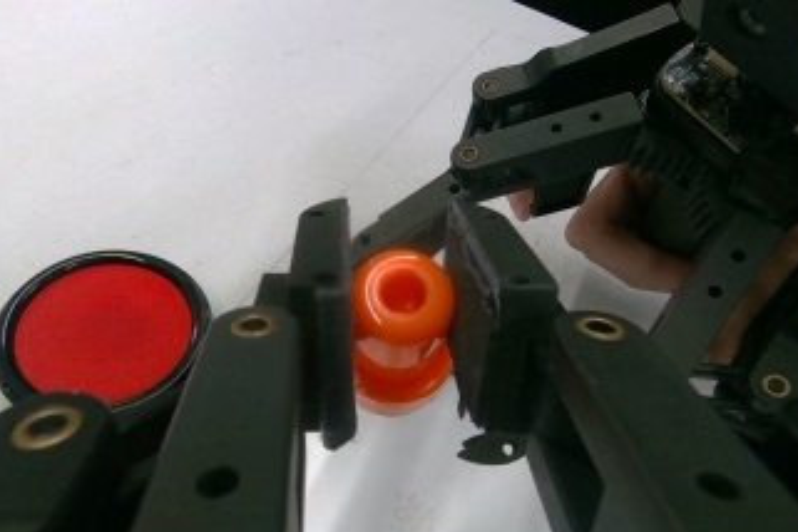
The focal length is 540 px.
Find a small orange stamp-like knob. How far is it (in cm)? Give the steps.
Pixel: (401, 284)
Endpoints: (403, 252), (403, 411)
Apparent size = 411 - 252 = 159 px
True size: about 3.3 cm
Distance = focal length * true size / apparent size = 540 * 3.3 / 159 = 11.2 cm
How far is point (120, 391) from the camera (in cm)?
16.8
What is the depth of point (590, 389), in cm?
6.7
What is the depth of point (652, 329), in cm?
12.5
